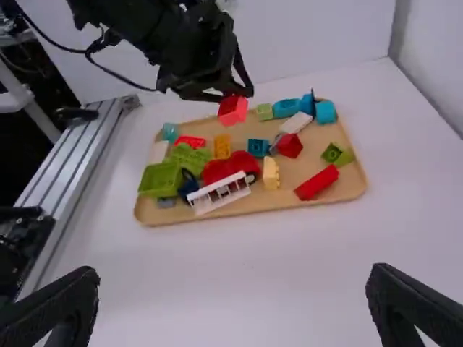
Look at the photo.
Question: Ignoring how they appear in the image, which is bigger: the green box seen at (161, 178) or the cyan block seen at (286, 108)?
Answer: The green box.

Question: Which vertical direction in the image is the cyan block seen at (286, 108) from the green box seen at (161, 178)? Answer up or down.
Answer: Up.

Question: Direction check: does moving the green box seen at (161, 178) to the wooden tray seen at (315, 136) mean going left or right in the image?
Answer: Right.

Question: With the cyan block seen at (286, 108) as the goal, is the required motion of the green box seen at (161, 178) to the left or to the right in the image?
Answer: Right.

